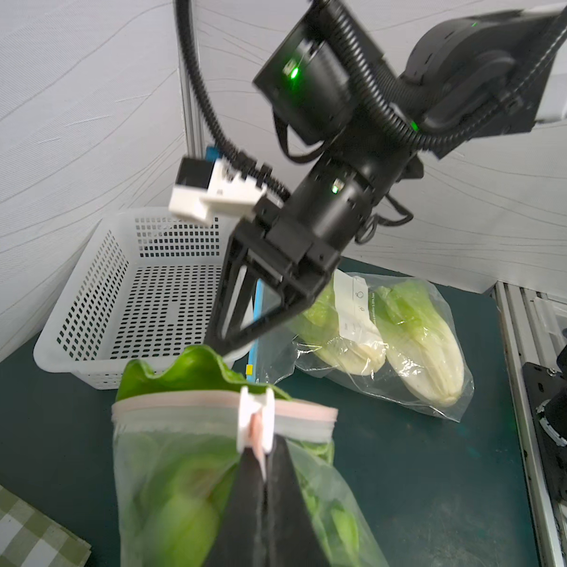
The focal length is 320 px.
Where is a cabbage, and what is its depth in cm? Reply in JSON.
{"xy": [422, 347], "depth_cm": 43.3}
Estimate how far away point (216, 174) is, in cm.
21.9
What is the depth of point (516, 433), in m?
0.434
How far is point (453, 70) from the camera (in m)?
0.182
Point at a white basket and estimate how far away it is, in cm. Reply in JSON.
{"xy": [133, 308], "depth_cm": 56.8}
